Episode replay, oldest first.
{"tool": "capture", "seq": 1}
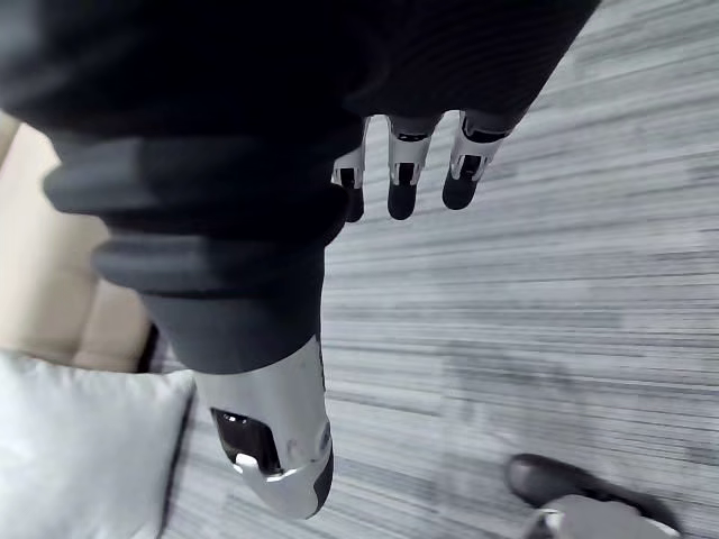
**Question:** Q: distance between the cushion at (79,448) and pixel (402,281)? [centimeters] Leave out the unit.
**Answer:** 73.3

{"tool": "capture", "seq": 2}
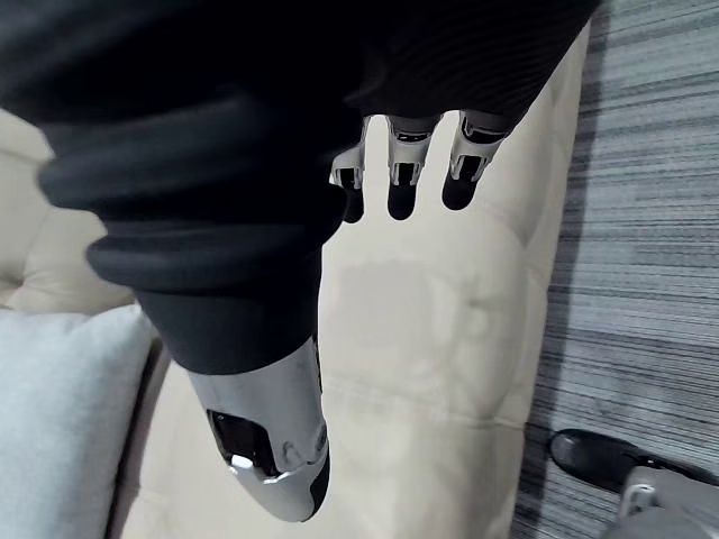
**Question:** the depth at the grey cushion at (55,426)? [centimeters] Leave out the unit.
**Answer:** 36.9

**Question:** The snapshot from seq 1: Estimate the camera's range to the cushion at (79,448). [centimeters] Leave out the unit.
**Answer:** 67.8

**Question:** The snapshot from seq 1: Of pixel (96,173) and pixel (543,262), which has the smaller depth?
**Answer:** pixel (96,173)

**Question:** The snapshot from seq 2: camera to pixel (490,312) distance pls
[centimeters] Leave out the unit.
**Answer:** 31.2

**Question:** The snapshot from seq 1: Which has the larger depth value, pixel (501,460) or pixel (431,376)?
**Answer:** pixel (431,376)

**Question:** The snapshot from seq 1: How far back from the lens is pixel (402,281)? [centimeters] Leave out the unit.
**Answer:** 67.8

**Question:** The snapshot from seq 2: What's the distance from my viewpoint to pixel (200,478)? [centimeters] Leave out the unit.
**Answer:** 33.5

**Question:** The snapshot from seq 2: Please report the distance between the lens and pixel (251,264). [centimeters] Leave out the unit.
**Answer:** 5.1

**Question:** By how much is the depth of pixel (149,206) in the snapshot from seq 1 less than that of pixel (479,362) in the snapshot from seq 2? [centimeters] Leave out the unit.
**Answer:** 25.0

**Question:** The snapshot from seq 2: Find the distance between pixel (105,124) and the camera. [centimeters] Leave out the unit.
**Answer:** 4.1

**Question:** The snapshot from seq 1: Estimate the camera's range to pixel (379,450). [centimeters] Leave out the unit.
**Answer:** 60.0

